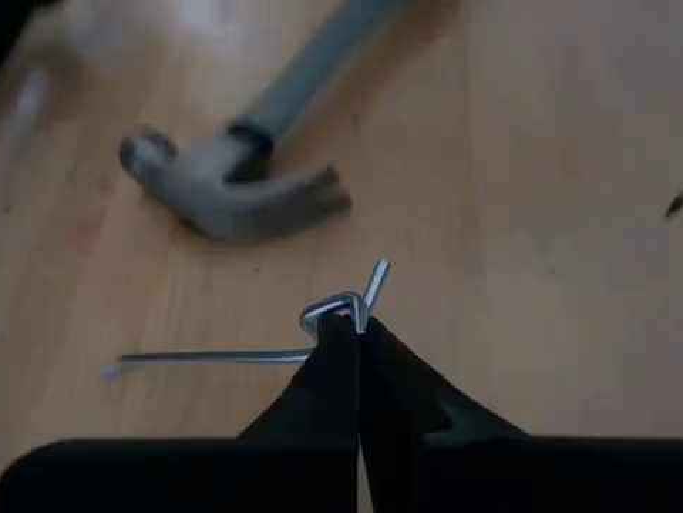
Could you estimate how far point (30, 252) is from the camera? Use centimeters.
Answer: 22.7
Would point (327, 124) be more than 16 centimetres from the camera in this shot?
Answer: yes
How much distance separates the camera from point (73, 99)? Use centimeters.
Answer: 28.9
